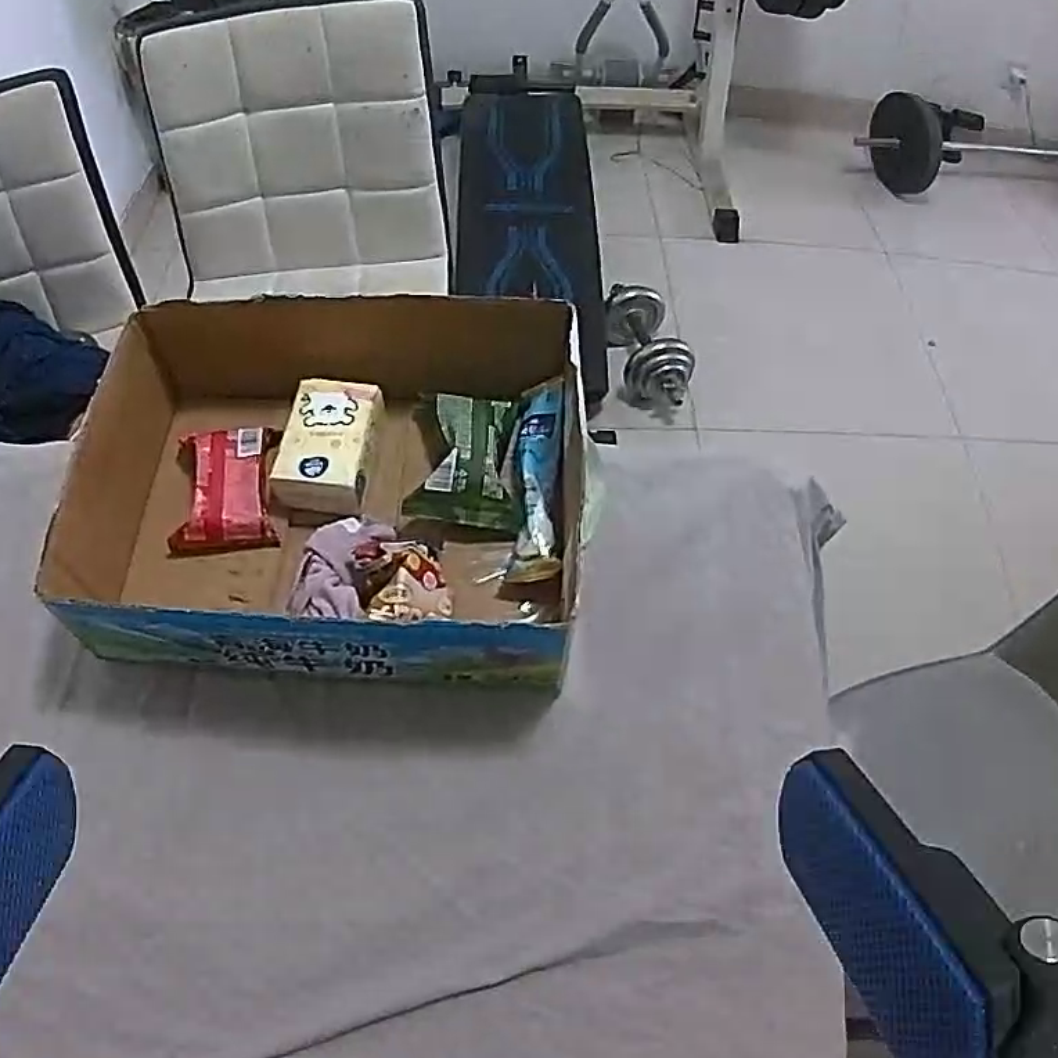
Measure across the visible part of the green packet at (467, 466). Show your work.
Physical size ≈ 9.4 cm
Opposite edges: (459, 525), (477, 397)
Size in pixels = √((477 − 459)² + (525 − 397)²) = 129 px
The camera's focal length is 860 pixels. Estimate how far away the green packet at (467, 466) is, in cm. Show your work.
Depth = focal length × physical size ÷ size in pixels = 860 × 9.4 ÷ 129 = 62.7 cm
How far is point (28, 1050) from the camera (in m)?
0.419
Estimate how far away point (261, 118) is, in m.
1.058
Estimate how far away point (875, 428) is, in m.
1.511
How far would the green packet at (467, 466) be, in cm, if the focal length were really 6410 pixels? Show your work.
Depth = focal length × physical size ÷ size in pixels = 6410 × 9.4 ÷ 129 = 467.1 cm
